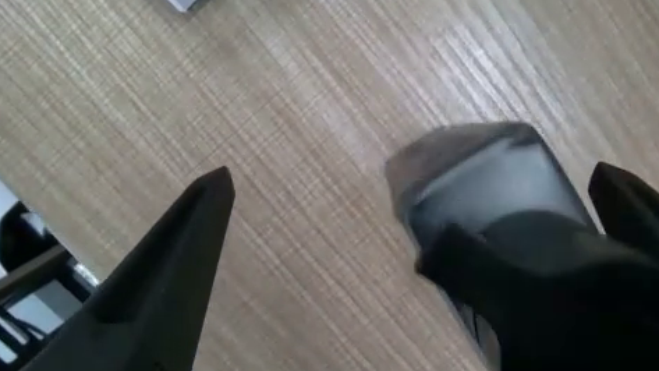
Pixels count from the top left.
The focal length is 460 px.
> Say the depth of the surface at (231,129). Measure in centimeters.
18.4 centimeters
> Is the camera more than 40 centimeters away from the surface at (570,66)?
nope
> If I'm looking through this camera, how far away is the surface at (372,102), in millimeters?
180 millimeters
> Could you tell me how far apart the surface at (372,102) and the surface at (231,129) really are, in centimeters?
5.6 centimeters
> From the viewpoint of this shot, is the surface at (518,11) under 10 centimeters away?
nope
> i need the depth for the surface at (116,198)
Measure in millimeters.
190 millimeters
